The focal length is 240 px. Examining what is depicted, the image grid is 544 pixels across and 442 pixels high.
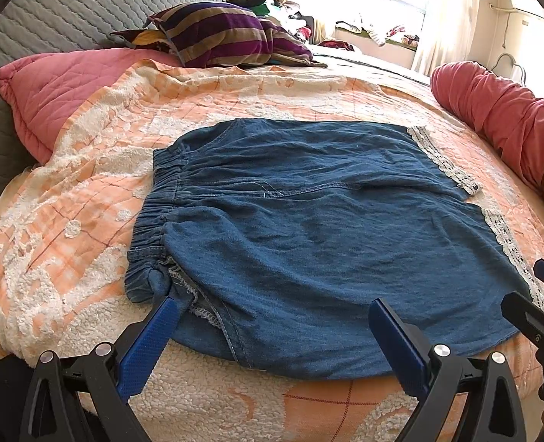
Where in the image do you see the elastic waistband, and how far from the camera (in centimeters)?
(153, 220), 18.2 centimeters

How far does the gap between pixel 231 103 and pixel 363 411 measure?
0.507 m

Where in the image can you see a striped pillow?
(221,35)

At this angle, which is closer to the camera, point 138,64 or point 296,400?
point 296,400

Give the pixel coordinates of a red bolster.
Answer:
(513, 112)

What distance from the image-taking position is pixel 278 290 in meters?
0.155

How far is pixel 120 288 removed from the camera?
0.516ft

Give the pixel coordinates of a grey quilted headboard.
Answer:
(46,17)

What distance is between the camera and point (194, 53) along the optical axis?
1.614ft

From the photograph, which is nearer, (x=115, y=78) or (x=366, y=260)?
(x=366, y=260)

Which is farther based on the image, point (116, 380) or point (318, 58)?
point (318, 58)

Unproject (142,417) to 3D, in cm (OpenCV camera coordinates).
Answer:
(-8.8, 12.8, 9.6)

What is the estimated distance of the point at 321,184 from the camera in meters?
0.244

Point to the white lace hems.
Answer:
(444, 159)

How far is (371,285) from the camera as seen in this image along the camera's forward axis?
0.169m

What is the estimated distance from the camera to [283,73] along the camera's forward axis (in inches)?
20.98

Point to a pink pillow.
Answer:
[46,94]

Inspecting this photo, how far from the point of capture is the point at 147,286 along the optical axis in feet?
0.475

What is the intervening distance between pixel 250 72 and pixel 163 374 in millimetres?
676

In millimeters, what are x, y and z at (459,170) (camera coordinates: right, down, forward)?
(357, -104, 338)

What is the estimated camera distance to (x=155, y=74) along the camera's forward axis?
1.363 feet

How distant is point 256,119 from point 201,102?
194 mm

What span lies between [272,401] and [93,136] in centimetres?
46.0
